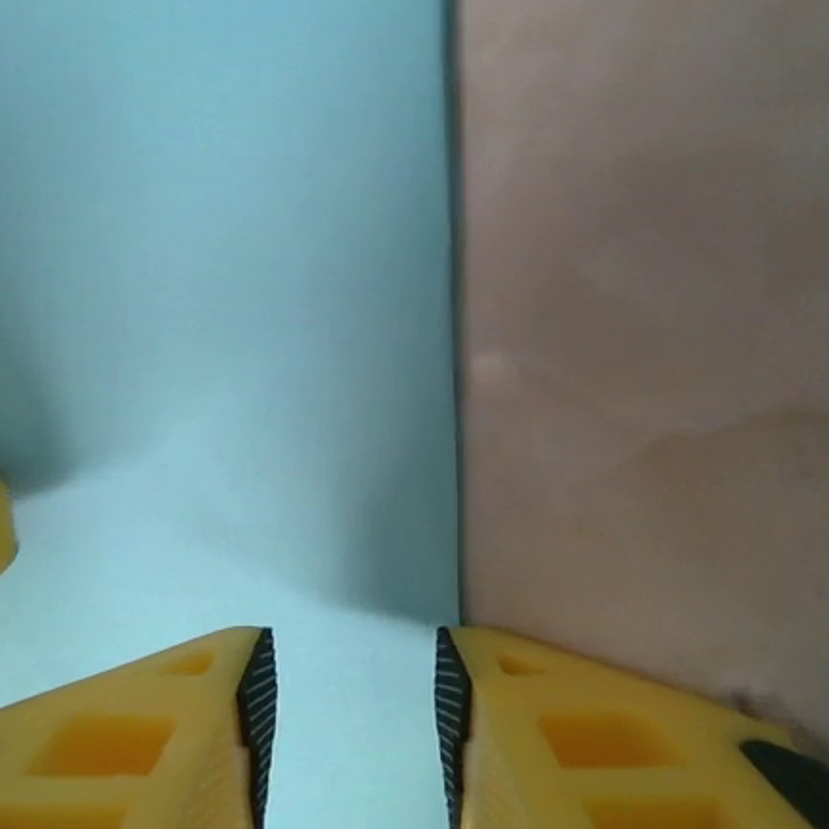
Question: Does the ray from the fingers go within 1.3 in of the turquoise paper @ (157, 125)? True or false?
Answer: False.

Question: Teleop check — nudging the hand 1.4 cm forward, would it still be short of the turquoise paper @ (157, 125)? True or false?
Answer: True.

